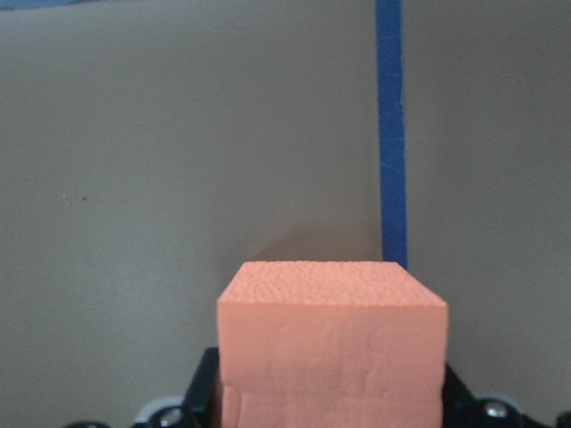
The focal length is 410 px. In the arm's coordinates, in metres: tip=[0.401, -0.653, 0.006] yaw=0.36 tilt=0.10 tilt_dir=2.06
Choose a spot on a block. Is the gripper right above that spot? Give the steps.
Block: at (332, 342)
Going straight down, the gripper lands at: (317, 357)
Gap right in the picture ≈ 0.002 m
Gap up in the picture ≈ 0.026 m
Picture right, in the arm's axes = (cos(yaw), sin(yaw)) = (cos(0.36), sin(0.36)) = (0.936, 0.352)
Picture up, in the arm's axes = (-sin(yaw), cos(yaw)) = (-0.352, 0.936)
Move = gap right × picture right + gap up × picture up = 0.002 × (0.936, 0.352) + 0.026 × (-0.352, 0.936) = (-0.007, 0.025) m
New position = tip + move = (0.401, -0.653) + (-0.007, 0.025) = (0.394, -0.628) m
Distance to move = √((-0.007)² + 0.025²) = 0.026 m
Lined up (within 0.02 m)? 0.026 ≥ 0.02, so no
